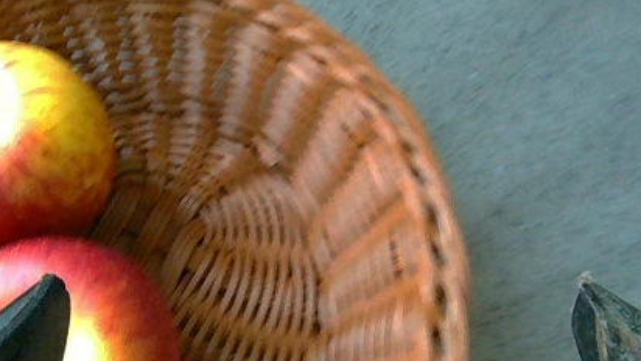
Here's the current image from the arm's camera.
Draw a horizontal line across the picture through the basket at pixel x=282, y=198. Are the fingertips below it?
yep

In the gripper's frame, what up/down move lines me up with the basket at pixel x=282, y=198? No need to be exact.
down by 3 inches

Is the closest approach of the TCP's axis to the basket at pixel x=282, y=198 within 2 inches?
nope

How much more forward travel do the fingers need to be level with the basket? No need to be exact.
around 6 inches

